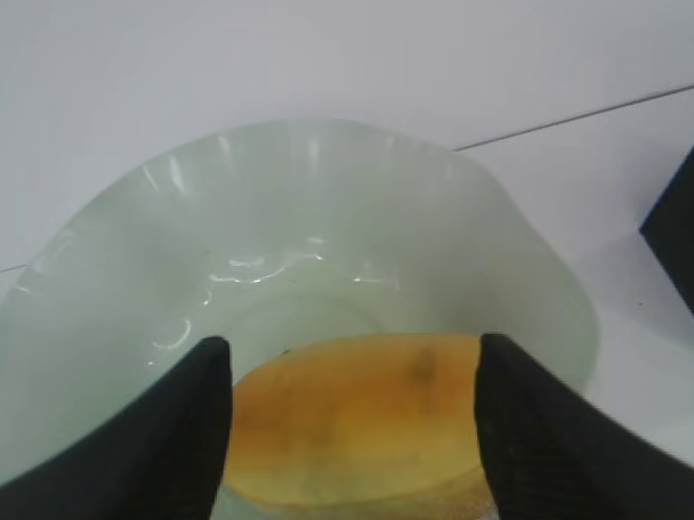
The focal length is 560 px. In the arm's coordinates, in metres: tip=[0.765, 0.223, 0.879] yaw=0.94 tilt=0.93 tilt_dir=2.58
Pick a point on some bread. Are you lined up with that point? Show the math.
Bread: at (353, 430)
Where the gripper would land if lowered straight down: (368, 430)
Offset right in the picture ≈ -0.004 m
Offset up in the picture ≈ 0.001 m
Picture right, in the arm's axes = (cos(yaw), sin(yaw)) = (cos(0.94), sin(0.94)) = (0.590, 0.808)
Picture up, in the arm's axes = (-sin(yaw), cos(yaw)) = (-0.808, 0.590)
Move = offset right · picture right + offset up · picture up = -0.004 · (0.590, 0.808) + 0.001 · (-0.808, 0.590) = (-0.003, -0.003) m
Target = tip + move = (0.765, 0.223) + (-0.003, -0.003) = (0.762, 0.220) m
Distance to move = √((-0.003)² + (-0.003)²) = 0.004 m
Lined up (within 0.02 m)? 0.004 < 0.02, so yes
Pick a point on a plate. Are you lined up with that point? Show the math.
Plate: at (114, 282)
Where the gripper would land if lowered straight down: (368, 430)
Offset right in the picture ≈ -0.104 m
Offset up in the picture ≈ 0.066 m
Picture right, in the arm's axes = (cos(yaw), sin(yaw)) = (cos(0.94), sin(0.94)) = (0.590, 0.808)
Picture up, in the arm's axes = (-sin(yaw), cos(yaw)) = (-0.808, 0.590)
Move = offset right · picture right + offset up · picture up = -0.104 · (0.590, 0.808) + 0.066 · (-0.808, 0.590) = (-0.115, -0.045) m
Target = tip + move = (0.765, 0.223) + (-0.115, -0.045) = (0.650, 0.178) m
Distance to move = √((-0.115)² + (-0.045)²) = 0.123 m
Lined up (within 0.02 m)? 0.123 ≥ 0.02, so no
